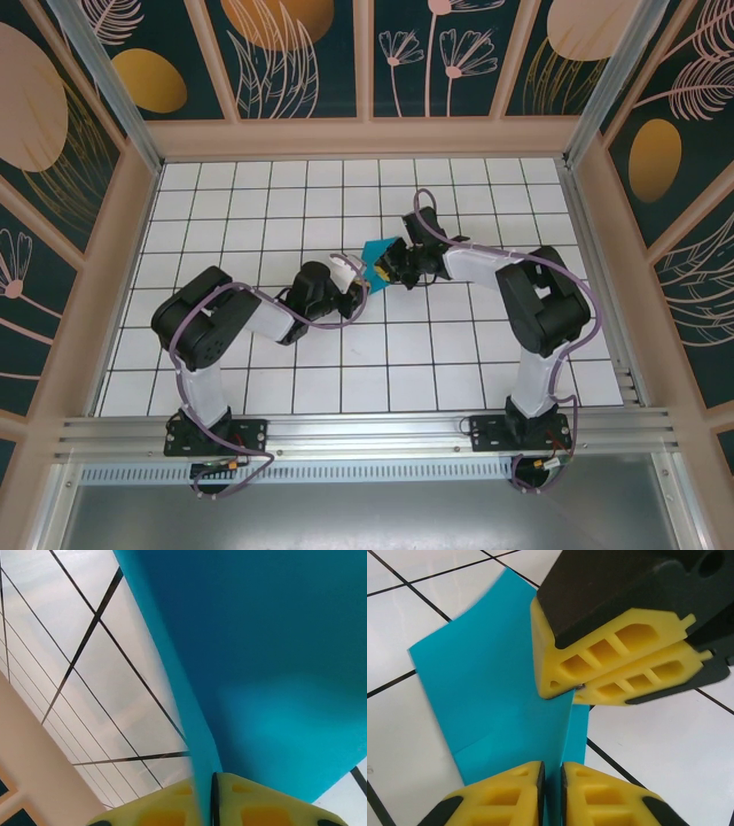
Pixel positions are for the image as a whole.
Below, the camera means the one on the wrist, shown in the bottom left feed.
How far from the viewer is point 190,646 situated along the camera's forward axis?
4.89 inches

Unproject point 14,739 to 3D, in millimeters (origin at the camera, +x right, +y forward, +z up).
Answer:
(-335, 622, -103)

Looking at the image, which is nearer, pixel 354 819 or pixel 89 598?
pixel 354 819

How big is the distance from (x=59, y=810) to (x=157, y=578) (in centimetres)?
63.4

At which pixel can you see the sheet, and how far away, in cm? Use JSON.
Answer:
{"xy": [267, 629], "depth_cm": 9.4}

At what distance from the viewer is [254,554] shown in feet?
0.274

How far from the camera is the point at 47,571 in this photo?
19.2 cm

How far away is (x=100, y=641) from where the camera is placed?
19.4 cm

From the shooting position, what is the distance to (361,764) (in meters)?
0.098

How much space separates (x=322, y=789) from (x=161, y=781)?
0.177 metres

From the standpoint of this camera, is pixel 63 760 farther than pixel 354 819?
Yes

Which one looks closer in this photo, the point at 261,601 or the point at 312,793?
the point at 261,601

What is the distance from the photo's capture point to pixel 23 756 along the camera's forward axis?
62.3cm

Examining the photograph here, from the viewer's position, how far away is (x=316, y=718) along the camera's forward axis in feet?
0.316

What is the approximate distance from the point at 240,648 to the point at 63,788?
0.634 m

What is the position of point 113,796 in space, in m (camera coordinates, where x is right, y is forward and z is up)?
(-0.110, 0.490, -0.173)

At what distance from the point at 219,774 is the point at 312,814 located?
0.095 ft

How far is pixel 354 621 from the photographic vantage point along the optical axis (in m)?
0.074
